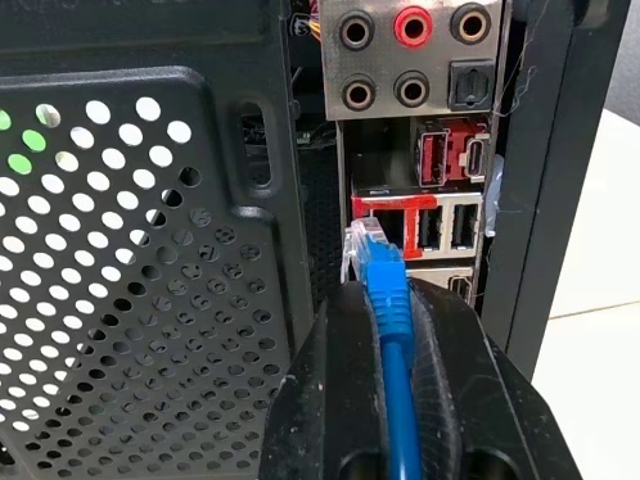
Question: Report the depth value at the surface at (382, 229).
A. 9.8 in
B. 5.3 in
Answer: B

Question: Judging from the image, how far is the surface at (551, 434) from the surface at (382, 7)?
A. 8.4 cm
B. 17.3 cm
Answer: A

